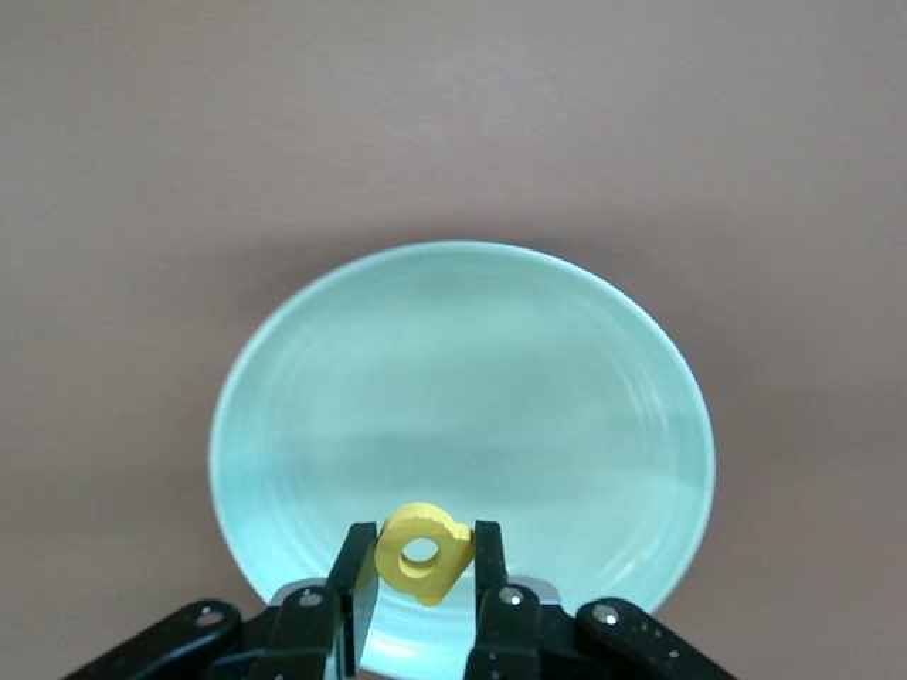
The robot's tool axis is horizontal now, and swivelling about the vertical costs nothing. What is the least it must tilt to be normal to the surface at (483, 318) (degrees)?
78
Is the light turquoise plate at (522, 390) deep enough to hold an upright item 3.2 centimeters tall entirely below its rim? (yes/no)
No.
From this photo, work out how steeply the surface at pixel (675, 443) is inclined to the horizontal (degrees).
36
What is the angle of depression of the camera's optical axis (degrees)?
74
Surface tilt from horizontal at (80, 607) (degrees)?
0
